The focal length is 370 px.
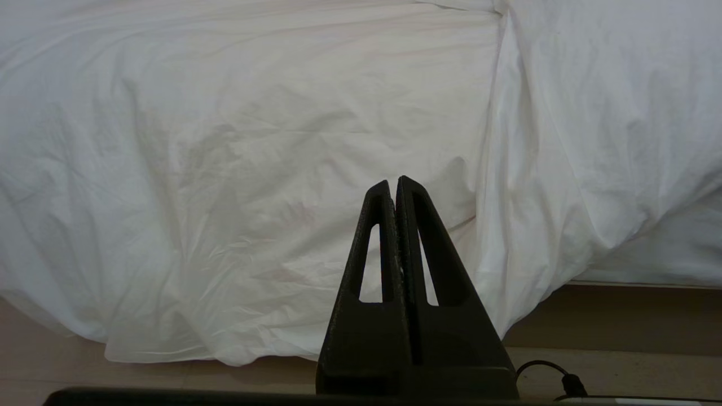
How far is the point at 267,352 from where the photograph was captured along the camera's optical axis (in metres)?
0.467

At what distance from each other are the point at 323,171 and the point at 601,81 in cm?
30.4

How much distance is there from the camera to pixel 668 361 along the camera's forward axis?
2.417ft

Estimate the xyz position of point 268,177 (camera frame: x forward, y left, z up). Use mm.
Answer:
(429, 109, 31)

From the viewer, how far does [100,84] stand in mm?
467

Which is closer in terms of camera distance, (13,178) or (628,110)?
(628,110)

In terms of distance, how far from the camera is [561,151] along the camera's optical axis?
1.195ft

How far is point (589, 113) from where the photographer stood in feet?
1.207

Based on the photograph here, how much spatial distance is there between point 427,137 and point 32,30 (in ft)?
1.996

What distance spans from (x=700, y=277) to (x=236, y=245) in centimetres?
61.3

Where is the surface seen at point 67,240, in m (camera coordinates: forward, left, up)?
(0.489, 0.398, -0.049)

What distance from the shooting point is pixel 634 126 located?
1.161ft

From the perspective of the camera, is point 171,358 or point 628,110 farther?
point 171,358

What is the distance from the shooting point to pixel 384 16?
0.590 metres

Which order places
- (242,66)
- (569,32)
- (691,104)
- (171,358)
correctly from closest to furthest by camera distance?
1. (691,104)
2. (569,32)
3. (242,66)
4. (171,358)

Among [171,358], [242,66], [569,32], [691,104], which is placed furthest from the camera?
[171,358]

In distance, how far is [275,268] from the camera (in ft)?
1.461

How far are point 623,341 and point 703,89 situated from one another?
1.846 ft

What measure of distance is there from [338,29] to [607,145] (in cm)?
36.9

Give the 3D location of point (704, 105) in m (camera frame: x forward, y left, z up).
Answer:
(0.353, -0.332, 0.095)

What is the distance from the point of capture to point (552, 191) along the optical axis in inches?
14.08

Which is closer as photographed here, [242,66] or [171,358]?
[242,66]

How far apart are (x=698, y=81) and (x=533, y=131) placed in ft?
0.532
